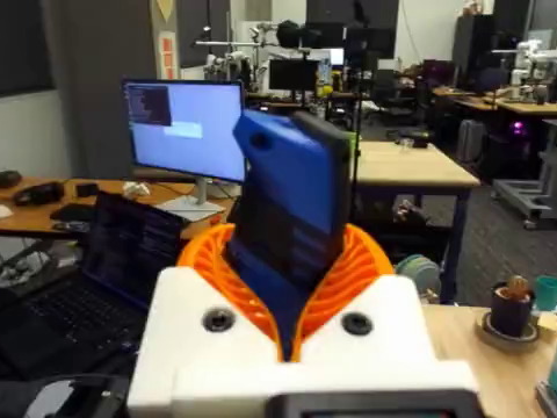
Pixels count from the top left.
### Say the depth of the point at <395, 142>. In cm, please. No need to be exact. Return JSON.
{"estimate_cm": 287}

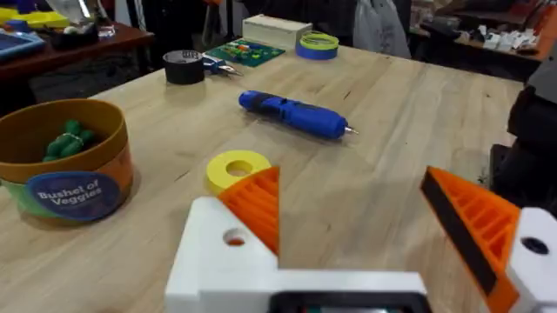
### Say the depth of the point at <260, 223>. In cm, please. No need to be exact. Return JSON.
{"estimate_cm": 14}

